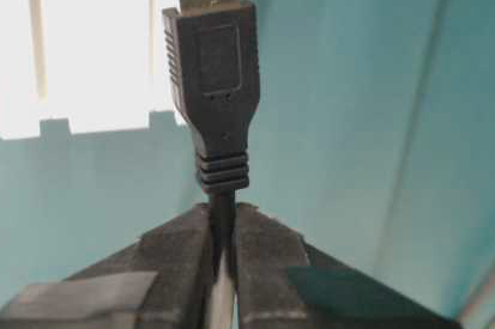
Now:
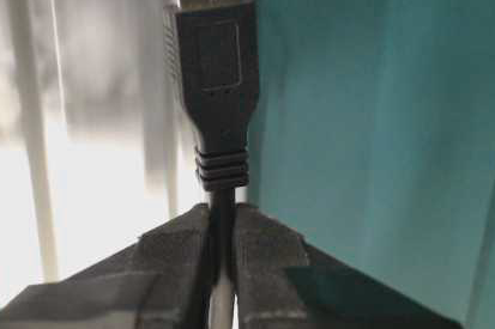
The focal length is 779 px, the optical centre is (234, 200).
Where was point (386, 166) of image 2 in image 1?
out of view
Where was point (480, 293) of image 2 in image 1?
[425, 92]
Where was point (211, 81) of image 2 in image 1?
moved
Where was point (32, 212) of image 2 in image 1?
out of view
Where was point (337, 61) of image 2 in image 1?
out of view
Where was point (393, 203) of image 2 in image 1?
out of view
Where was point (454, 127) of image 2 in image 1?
out of view
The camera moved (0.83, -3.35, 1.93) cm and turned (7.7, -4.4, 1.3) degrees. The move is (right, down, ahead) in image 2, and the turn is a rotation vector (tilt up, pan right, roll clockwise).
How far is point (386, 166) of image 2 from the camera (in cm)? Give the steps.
Match in image 1: out of view, so can't triangulate
Depth by eye: about 22.2 cm
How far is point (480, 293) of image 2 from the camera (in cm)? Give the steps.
Match in image 1: (425, 92)
Lens distortion: small
With the camera's turn undone = (425, 92) rotated by (-7.7, 4.4, -1.3) degrees = (486, 191)
Shift in y = 191 - 293 = -102 px
Pixels from centre = 191 - 200 = -9 px
Depth = (focal length * move down - pixels from centre * move ahead) / shift = (779 * (-3.35) - (-9) * 1.93) / (-102) = (-2609.65 - (-17.37)) / (-102) = -2592.28 / (-102) = 25.4 cm
